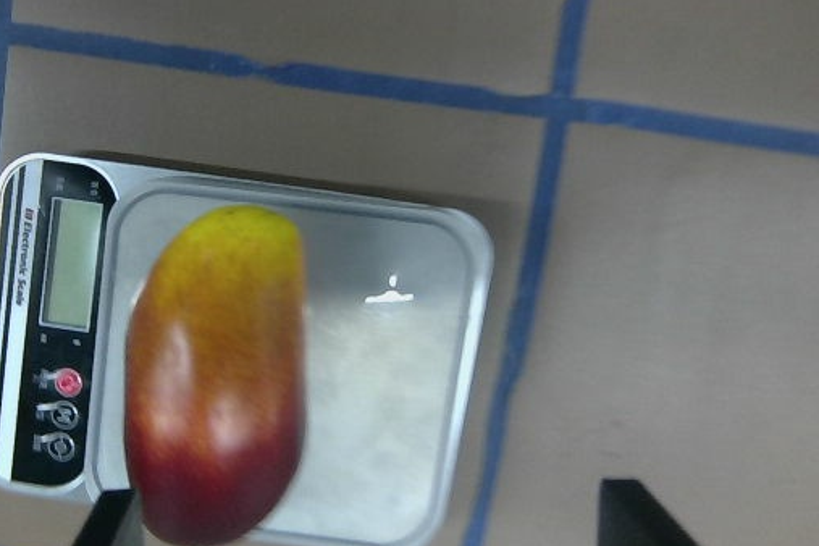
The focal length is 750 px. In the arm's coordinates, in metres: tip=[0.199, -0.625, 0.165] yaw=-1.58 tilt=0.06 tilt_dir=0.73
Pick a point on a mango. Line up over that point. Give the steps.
Mango: pixel (235, 459)
Going straight down, the gripper lands at: (354, 353)
Error right in the image ≈ -0.040 m
Error up in the image ≈ -0.021 m
Image right, in the arm's axes = (cos(yaw), sin(yaw)) = (cos(-1.58), sin(-1.58)) = (-0.009, -1.000)
Image up, in the arm's axes = (-sin(yaw), cos(yaw)) = (1.000, -0.009)
Move = error right · image right + error up · image up = -0.040 · (-0.009, -1.000) + (-0.021) · (1.000, -0.009) = (-0.021, 0.040) m
Goal = tip + move = (0.199, -0.625) + (-0.021, 0.040) = (0.178, -0.585) m
Distance to move = √((-0.021)² + 0.040²) = 0.045 m
Lined up before the move (within 0.02 m)? 0.045 ≥ 0.02, so no
